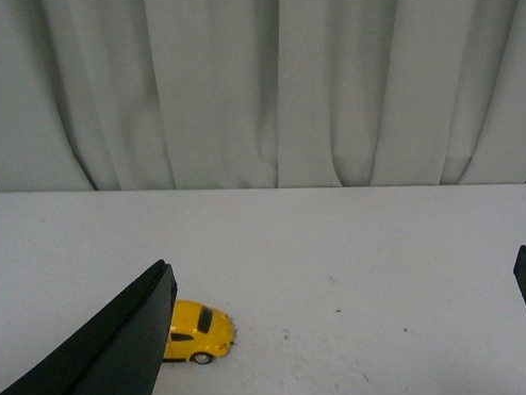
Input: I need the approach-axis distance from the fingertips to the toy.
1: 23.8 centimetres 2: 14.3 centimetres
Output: 2
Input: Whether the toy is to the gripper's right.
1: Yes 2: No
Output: 2
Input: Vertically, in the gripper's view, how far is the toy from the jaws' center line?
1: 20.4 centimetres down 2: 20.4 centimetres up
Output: 1
